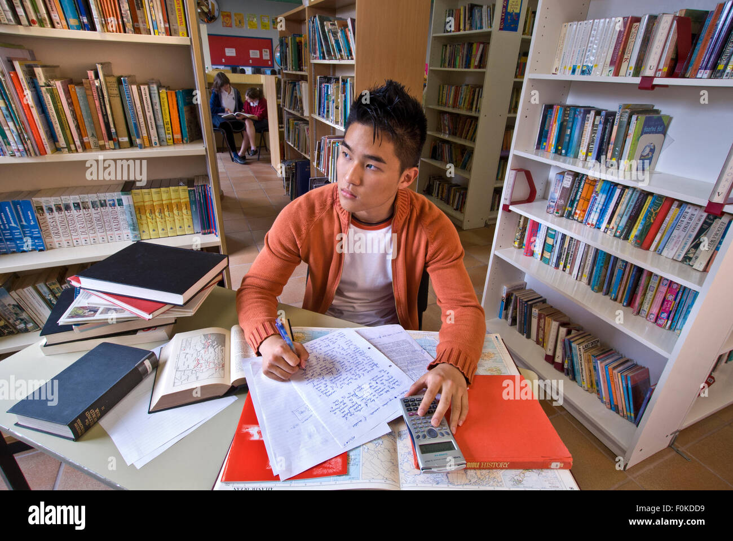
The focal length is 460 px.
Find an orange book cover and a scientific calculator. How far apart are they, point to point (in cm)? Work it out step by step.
Orange book cover: pixel (508, 428), depth ≈ 81.1 cm
Scientific calculator: pixel (431, 438), depth ≈ 76.3 cm
Gap across the image ≈ 14.3 cm
Depth gap = 81.1 - 76.3 = 4.8 cm
Straight-line distance = √(gap across the image² + depth gap²) = √(14.3² + 4.8²) = 15.1 cm
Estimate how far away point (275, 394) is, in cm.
85.6
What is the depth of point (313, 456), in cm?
74.2
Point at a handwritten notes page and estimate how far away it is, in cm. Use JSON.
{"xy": [292, 425], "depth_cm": 79.0}
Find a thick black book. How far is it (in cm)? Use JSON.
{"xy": [85, 390], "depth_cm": 82.5}
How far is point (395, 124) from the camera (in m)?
1.107
